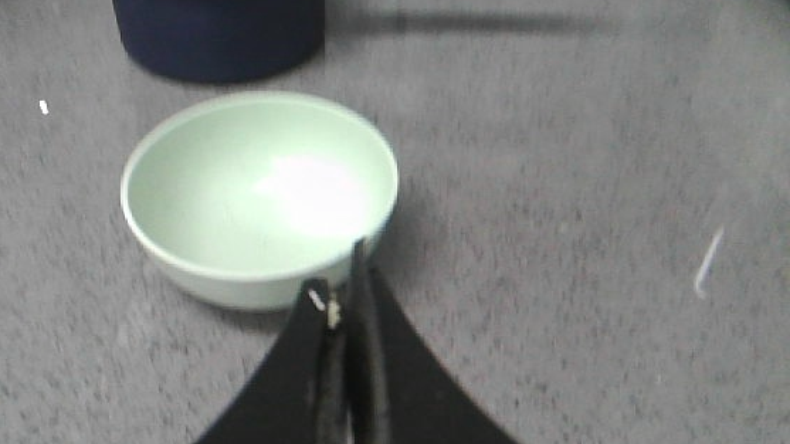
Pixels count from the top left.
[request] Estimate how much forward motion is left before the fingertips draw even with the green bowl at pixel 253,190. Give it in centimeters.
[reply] 26.8 centimeters.
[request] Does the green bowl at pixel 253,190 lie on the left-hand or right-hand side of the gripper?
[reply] Left.
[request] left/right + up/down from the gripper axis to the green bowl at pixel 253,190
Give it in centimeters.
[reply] Left: 5.0 centimeters and down: 9.9 centimeters.
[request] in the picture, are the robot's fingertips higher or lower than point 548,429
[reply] Higher.
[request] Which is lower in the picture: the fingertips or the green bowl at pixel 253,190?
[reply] The fingertips.
